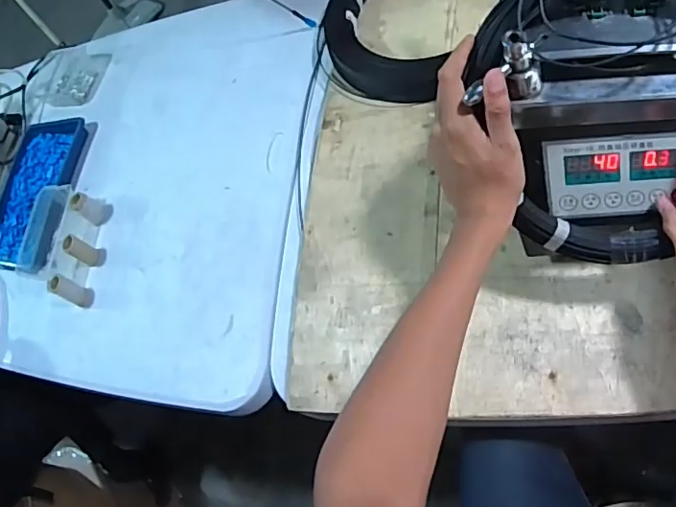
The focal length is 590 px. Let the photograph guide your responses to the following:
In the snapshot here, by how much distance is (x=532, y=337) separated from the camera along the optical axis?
0.628 m

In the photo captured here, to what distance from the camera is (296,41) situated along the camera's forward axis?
972 mm

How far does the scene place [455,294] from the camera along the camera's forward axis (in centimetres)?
45.6

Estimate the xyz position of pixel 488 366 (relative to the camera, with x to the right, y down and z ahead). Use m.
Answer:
(0.163, 0.127, 0.636)

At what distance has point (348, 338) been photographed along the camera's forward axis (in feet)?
2.358

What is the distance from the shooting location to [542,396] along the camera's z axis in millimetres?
599

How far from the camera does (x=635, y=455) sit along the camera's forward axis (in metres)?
1.077

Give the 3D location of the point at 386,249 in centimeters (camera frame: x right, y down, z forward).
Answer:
(6.1, -0.5, 73.9)

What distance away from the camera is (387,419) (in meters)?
0.397

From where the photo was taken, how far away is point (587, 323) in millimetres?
606

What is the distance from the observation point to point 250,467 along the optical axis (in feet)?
5.032

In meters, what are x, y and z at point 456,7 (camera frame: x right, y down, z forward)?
(0.164, -0.373, 0.829)
